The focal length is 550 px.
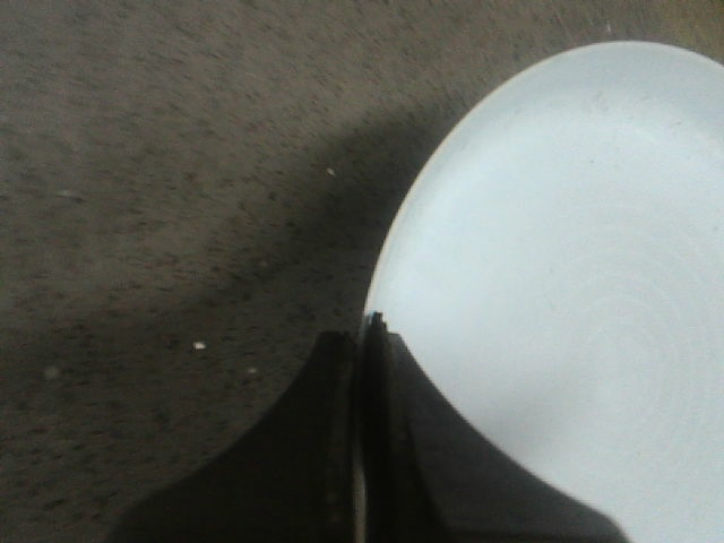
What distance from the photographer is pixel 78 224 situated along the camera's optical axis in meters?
0.20

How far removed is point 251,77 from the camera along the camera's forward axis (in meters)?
0.25

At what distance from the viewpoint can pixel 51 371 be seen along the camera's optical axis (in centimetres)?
18.7

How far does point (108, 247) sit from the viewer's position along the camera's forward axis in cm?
20.4

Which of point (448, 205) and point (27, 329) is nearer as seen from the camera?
point (448, 205)

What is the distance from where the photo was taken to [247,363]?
0.21m

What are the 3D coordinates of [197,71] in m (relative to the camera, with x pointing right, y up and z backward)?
(-0.071, 0.074, -0.238)

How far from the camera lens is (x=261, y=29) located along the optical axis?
0.840 feet

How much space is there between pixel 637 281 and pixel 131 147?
0.19m

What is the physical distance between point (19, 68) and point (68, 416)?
0.13 metres

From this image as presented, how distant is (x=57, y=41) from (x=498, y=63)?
8.42 inches

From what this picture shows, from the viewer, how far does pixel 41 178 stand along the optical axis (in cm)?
20.2

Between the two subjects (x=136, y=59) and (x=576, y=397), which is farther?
(x=136, y=59)

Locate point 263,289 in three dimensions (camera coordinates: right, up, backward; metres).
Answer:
(-0.040, -0.017, -0.221)

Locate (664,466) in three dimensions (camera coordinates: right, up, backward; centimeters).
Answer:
(9.6, -7.0, -17.8)

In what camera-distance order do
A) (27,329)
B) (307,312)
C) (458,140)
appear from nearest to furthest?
1. (458,140)
2. (27,329)
3. (307,312)

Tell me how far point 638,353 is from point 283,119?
0.17m

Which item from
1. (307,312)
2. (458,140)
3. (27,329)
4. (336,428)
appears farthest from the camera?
(307,312)

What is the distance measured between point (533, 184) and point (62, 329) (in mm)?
163

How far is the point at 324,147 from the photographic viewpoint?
25.1cm

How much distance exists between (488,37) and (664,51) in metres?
0.16

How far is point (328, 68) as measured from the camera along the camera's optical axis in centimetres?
26.4

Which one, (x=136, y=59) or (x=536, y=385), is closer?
(x=536, y=385)
